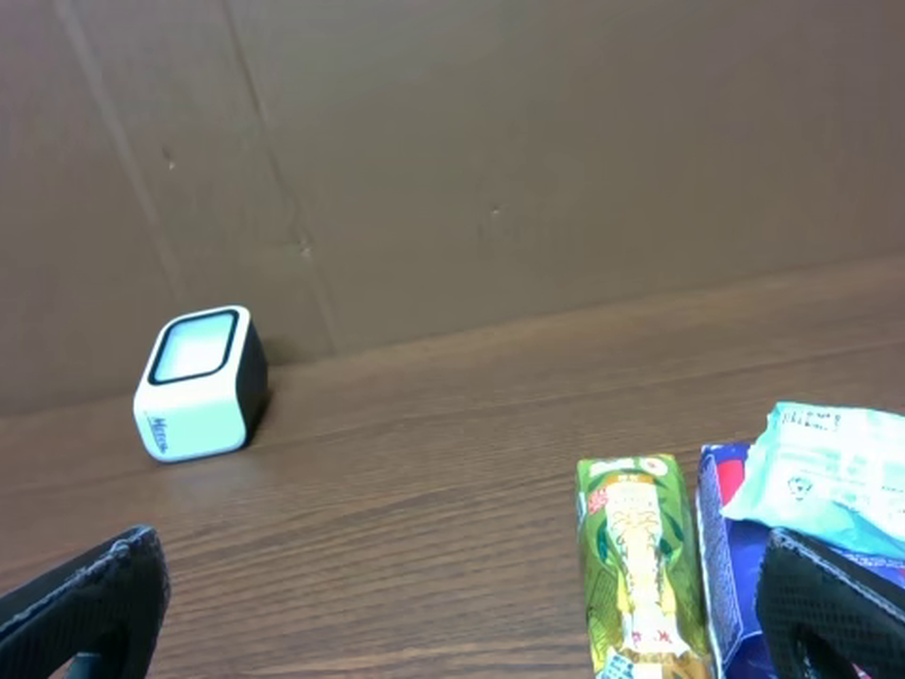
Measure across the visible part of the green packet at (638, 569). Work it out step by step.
Physical span ≈ 5.1 cm
Edge pixels: (584, 576), (696, 563)
Span in the image = √((696 − 584)² + (576 − 563)²) = 113 px
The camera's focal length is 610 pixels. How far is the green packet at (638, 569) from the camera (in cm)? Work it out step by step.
Distance from the camera = focal length × physical span ÷ span in the image = 610 × 5.1 ÷ 113 = 27.5 cm
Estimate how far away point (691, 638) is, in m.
0.236
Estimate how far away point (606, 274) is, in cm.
62.4
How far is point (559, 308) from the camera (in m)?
0.639
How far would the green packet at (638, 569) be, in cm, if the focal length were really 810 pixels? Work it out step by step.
Distance from the camera = focal length × physical span ÷ span in the image = 810 × 5.1 ÷ 113 = 36.6 cm
